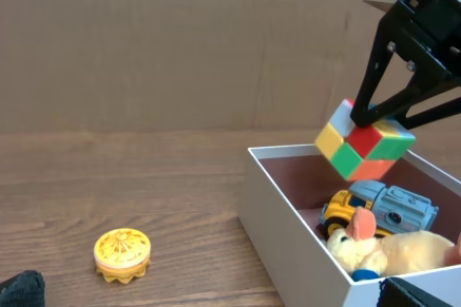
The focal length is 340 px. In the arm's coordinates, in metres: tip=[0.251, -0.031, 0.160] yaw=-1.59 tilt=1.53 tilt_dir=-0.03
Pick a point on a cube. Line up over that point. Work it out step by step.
Cube: pixel (363, 151)
Going straight down, the gripper lands: below the image
Gap right in the image ≈ 0.127 m
Gap up in the image ≈ 0.184 m
Image right, in the arm's axes = (cos(yaw), sin(yaw)) = (cos(-1.59), sin(-1.59)) = (-0.019, -1.000)
Image up, in the arm's axes = (-sin(yaw), cos(yaw)) = (1.000, -0.019)
Move = gap right × image right + gap up × image up = 0.127 × (-0.019, -1.000) + 0.184 × (1.000, -0.019) = (0.182, -0.130) m
New position = tip + move = (0.251, -0.031) + (0.182, -0.130) = (0.433, -0.161) m
Length of the move = √(0.182² + (-0.130)²) = 0.224 m
Lined up before the move (within 0.02 m)? 0.224 ≥ 0.02, so no
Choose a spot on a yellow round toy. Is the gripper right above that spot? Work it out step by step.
Yellow round toy: pixel (121, 251)
Going straight down, the gripper lands: below the image
Gap right in the image ≈ -0.070 m
Gap up in the image ≈ 0.171 m
Image right, in the arm's axes = (cos(yaw), sin(yaw)) = (cos(-1.59), sin(-1.59)) = (-0.019, -1.000)
Image up, in the arm's axes = (-sin(yaw), cos(yaw)) = (1.000, -0.019)
Move = gap right × image right + gap up × image up = -0.070 × (-0.019, -1.000) + 0.171 × (1.000, -0.019) = (0.172, 0.067) m
New position = tip + move = (0.251, -0.031) + (0.172, 0.067) = (0.423, 0.036) m
Length of the move = √(0.172² + 0.067²) = 0.185 m
Lined up (within 0.02 m)? 0.185 ≥ 0.02, so no
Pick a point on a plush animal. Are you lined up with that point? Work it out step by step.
Plush animal: pixel (417, 251)
Going straight down, the gripper lands: below the image
Gap right in the image ≈ 0.181 m
Gap up in the image ≈ 0.149 m
Image right, in the arm's axes = (cos(yaw), sin(yaw)) = (cos(-1.59), sin(-1.59)) = (-0.019, -1.000)
Image up, in the arm's axes = (-sin(yaw), cos(yaw)) = (1.000, -0.019)
Move = gap right × image right + gap up × image up = 0.181 × (-0.019, -1.000) + 0.149 × (1.000, -0.019) = (0.146, -0.184) m
New position = tip + move = (0.251, -0.031) + (0.146, -0.184) = (0.397, -0.215) m
Length of the move = √(0.146² + (-0.184)²) = 0.235 m
Lined up (within 0.02 m)? 0.235 ≥ 0.02, so no
